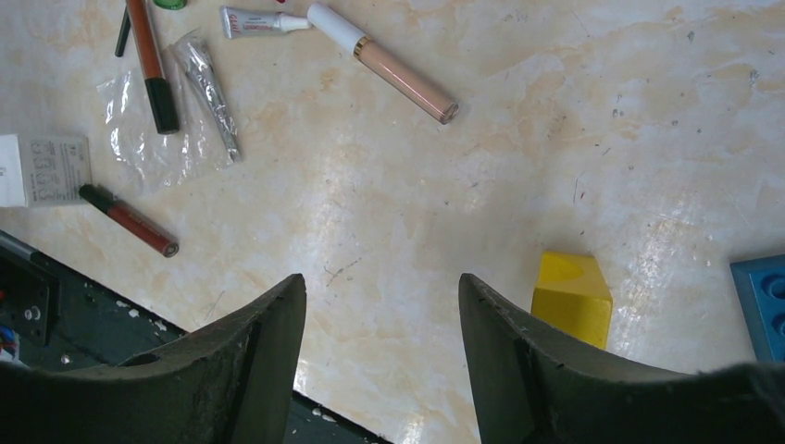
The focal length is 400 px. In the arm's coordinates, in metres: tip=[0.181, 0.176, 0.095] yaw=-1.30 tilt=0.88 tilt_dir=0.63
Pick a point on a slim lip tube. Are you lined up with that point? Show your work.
Slim lip tube: pixel (342, 31)
Spot straight below the gripper: (443, 252)
Gap right in the image ≈ -0.055 m
Gap up in the image ≈ 0.123 m
Image right, in the arm's axes = (cos(yaw), sin(yaw)) = (cos(-1.30), sin(-1.30)) = (0.267, -0.964)
Image up, in the arm's axes = (-sin(yaw), cos(yaw)) = (0.964, 0.267)
Move = gap right * image right + gap up * image up = -0.055 * (0.267, -0.964) + 0.123 * (0.964, 0.267) = (0.104, 0.086) m
Target = tip + move = (0.181, 0.176) + (0.104, 0.086) = (0.285, 0.262) m
Length of the move = sqrt(0.104^2 + 0.086^2) = 0.135 m
Lined up (within 0.02 m)? 0.135 >= 0.02, so no
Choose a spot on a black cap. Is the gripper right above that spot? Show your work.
Black cap: pixel (159, 92)
Spot straight below the gripper: (443, 252)
Gap right in the image ≈ -0.206 m
Gap up in the image ≈ 0.106 m
Image right, in the arm's axes = (cos(yaw), sin(yaw)) = (cos(-1.30), sin(-1.30)) = (0.267, -0.964)
Image up, in the arm's axes = (-sin(yaw), cos(yaw)) = (0.964, 0.267)
Move = gap right * image right + gap up * image up = -0.206 * (0.267, -0.964) + 0.106 * (0.964, 0.267) = (0.047, 0.227) m
Target = tip + move = (0.181, 0.176) + (0.047, 0.227) = (0.228, 0.403) m
Length of the move = sqrt(0.047^2 + 0.227^2) = 0.232 m
Lined up (within 0.02 m)? 0.232 >= 0.02, so no
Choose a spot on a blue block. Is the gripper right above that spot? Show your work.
Blue block: pixel (759, 275)
Spot straight below the gripper: (443, 252)
Gap right in the image ≈ 0.138 m
Gap up in the image ≈ 0.000 m
Image right, in the arm's axes = (cos(yaw), sin(yaw)) = (cos(-1.30), sin(-1.30)) = (0.267, -0.964)
Image up, in the arm's axes = (-sin(yaw), cos(yaw)) = (0.964, 0.267)
Move = gap right * image right + gap up * image up = 0.138 * (0.267, -0.964) + 0.000 * (0.964, 0.267) = (0.037, -0.133) m
Target = tip + move = (0.181, 0.176) + (0.037, -0.133) = (0.218, 0.043) m
Length of the move = sqrt(0.037^2 + (-0.133)^2) = 0.138 m
Lined up (within 0.02 m)? 0.138 >= 0.02, so no
